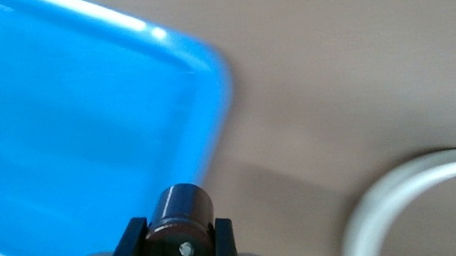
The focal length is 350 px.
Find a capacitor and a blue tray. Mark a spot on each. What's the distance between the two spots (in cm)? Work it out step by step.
Capacitor: pixel (179, 234), depth ≈ 13.6 cm
Blue tray: pixel (17, 123), depth ≈ 27.8 cm
Difference in the image plane ≈ 14.3 cm
Depth difference = 27.8 − 13.6 = 14.2 cm
Distance = √(difference in the image plane² + depth difference²) = √(14.3² + 14.2²) = 20.2 cm
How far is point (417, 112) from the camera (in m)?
0.25
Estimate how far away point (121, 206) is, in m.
0.28
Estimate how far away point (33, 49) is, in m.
0.27
